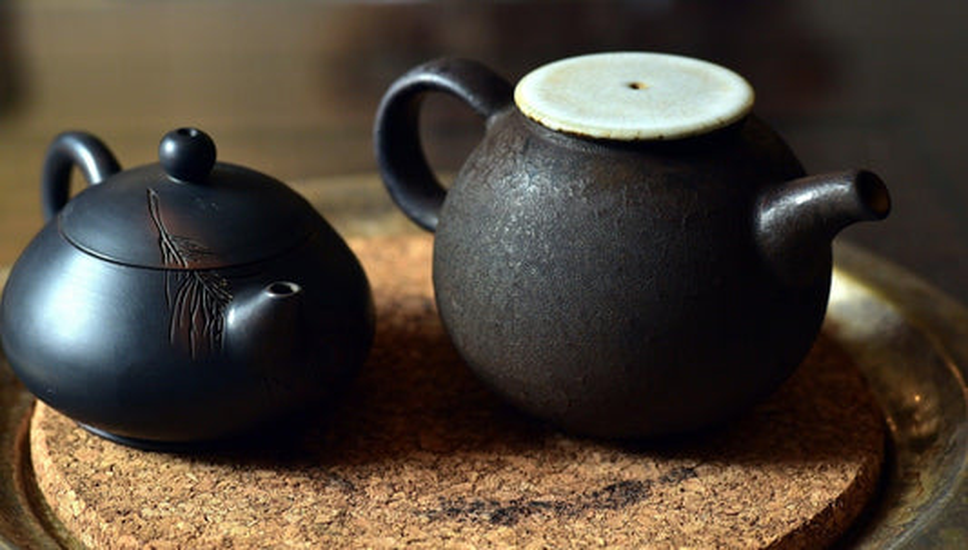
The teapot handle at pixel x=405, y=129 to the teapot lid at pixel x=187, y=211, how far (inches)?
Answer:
About 3.7 in.
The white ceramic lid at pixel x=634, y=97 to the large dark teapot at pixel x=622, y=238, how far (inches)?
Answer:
About 1.6 in.
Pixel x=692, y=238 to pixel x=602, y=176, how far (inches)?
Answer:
About 1.1 in.
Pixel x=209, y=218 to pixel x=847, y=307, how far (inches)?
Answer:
About 8.8 in.
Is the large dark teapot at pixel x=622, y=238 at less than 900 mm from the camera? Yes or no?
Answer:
yes
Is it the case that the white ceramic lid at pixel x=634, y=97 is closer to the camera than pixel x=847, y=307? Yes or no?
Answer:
yes
